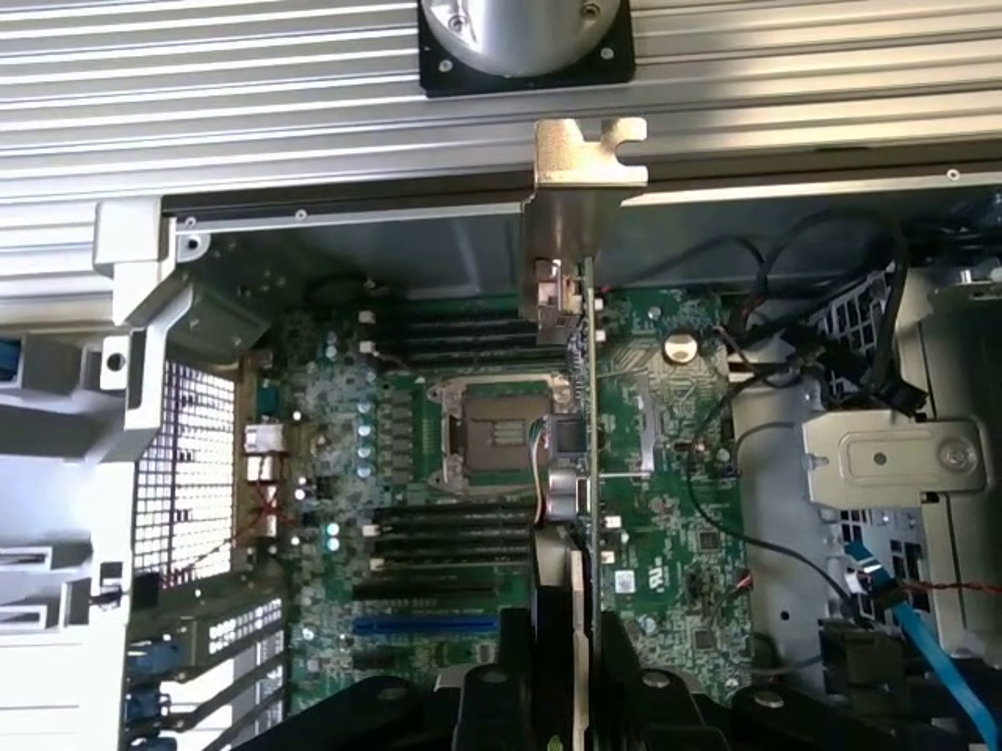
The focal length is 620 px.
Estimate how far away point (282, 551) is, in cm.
39.3
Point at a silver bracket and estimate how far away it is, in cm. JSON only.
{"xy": [871, 460], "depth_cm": 30.1}
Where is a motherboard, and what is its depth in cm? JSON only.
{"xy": [412, 406], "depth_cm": 40.3}
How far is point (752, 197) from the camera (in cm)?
25.9
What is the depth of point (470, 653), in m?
0.376
